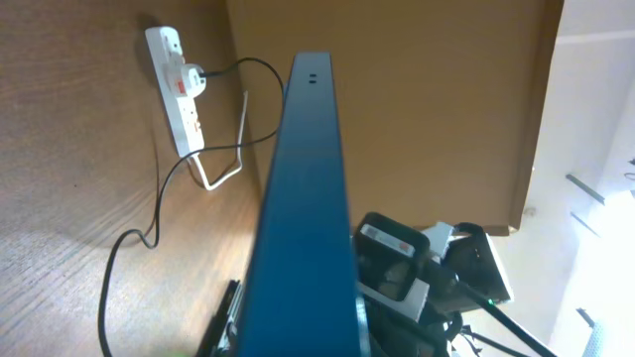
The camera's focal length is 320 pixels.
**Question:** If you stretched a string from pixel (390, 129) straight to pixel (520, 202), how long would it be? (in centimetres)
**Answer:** 45.3 centimetres

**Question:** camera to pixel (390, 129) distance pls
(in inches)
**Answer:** 35.3 inches

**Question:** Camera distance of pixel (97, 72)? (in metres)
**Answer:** 0.378 metres

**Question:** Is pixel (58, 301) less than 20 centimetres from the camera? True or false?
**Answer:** false

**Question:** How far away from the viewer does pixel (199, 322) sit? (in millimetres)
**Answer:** 589 millimetres

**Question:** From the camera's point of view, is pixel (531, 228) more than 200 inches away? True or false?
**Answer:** false

